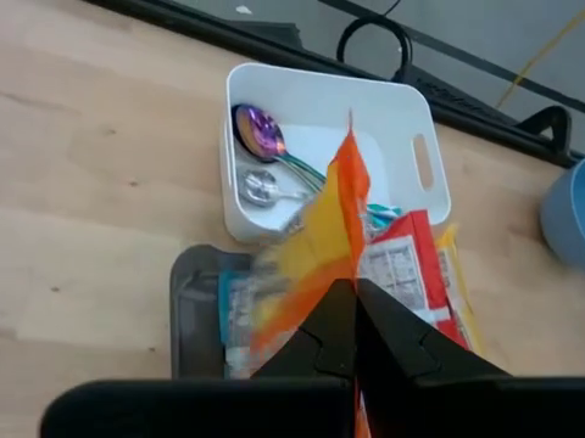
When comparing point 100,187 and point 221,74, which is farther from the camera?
point 221,74

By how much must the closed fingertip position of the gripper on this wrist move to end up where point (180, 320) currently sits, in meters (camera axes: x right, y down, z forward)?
(-0.107, 0.063, 0.219)

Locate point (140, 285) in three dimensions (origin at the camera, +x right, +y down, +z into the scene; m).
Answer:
(-0.123, 0.054, 0.326)

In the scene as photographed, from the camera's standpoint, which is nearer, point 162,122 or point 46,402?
point 46,402

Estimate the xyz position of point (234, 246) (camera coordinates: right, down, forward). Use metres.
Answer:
(-0.052, 0.025, 0.362)

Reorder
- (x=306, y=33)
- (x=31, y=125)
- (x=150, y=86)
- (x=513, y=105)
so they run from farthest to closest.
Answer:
(x=513, y=105) → (x=306, y=33) → (x=150, y=86) → (x=31, y=125)

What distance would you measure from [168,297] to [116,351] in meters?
0.055

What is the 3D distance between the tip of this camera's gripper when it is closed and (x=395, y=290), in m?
0.172

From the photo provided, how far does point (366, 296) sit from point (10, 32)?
1.344 ft

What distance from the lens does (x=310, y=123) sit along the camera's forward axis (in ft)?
1.357

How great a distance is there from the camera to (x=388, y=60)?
167.9 cm

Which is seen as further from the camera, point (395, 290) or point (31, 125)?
point (31, 125)

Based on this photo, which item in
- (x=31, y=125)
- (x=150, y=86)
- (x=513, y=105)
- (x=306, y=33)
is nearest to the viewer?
(x=31, y=125)

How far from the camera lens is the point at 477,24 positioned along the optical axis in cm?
203.9

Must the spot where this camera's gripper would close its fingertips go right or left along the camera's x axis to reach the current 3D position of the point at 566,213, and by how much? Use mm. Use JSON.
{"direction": "right", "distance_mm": 299}

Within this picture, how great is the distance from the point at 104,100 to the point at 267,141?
150mm

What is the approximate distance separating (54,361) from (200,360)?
0.104 meters

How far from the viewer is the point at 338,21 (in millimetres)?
1690

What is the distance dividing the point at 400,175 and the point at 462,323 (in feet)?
0.629

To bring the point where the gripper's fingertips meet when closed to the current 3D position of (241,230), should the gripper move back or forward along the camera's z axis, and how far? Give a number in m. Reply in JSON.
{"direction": "forward", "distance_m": 0.220}

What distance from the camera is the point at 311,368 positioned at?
0.197 feet

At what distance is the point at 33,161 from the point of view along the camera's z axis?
0.327 m

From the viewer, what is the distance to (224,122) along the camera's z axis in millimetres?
336

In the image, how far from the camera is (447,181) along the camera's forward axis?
47.0cm

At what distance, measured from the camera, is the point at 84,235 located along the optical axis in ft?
1.061

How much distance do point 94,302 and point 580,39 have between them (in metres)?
3.063

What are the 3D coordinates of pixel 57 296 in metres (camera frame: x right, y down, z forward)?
(-0.177, 0.059, 0.305)
